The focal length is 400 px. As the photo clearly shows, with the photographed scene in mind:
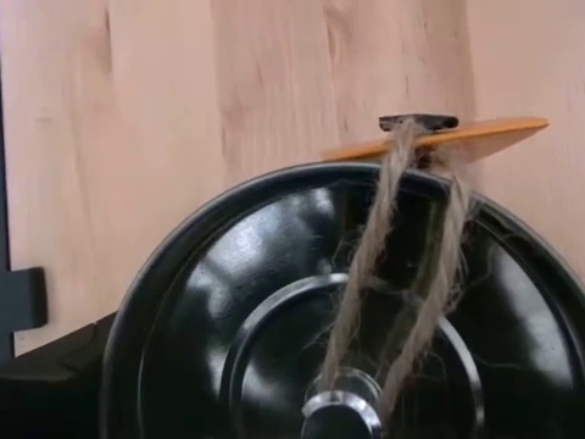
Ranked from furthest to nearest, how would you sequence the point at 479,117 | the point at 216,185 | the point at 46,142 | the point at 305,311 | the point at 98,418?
1. the point at 46,142
2. the point at 216,185
3. the point at 479,117
4. the point at 305,311
5. the point at 98,418

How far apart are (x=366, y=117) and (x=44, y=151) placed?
14.0cm

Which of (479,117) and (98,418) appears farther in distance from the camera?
(479,117)

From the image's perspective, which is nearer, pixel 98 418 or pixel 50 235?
pixel 98 418

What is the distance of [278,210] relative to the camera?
8.7cm

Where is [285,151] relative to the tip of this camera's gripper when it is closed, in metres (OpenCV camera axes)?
(-0.020, -0.045, 0.042)

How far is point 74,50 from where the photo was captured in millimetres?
178

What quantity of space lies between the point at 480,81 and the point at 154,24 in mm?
133

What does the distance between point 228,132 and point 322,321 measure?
0.319 feet

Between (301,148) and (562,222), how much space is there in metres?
0.093

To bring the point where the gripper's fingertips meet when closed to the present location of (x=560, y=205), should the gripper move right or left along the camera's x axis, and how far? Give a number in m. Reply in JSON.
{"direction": "right", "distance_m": 0.071}

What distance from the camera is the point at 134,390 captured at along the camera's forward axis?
0.073m

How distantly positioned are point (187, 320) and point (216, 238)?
18mm

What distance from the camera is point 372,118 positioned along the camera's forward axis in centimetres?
14.2

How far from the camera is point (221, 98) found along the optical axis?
0.158m

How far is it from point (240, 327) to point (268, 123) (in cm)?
9.0

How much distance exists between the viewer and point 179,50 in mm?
164

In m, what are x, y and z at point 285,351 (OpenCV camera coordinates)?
(-0.001, 0.028, 0.084)

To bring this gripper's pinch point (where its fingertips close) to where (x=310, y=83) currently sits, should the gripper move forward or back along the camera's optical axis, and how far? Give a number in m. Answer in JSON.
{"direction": "forward", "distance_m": 0.041}

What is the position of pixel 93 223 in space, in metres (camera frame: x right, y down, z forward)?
(-0.083, 0.002, 0.170)

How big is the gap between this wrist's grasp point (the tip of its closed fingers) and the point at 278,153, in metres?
0.065

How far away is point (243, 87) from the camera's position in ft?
0.512

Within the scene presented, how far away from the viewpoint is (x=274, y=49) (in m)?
0.154

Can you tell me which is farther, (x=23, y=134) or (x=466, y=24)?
(x=23, y=134)

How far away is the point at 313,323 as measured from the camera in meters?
0.084

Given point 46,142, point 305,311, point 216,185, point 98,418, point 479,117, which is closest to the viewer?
point 98,418

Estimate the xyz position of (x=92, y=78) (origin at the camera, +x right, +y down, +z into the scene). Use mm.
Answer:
(-86, -61, 175)
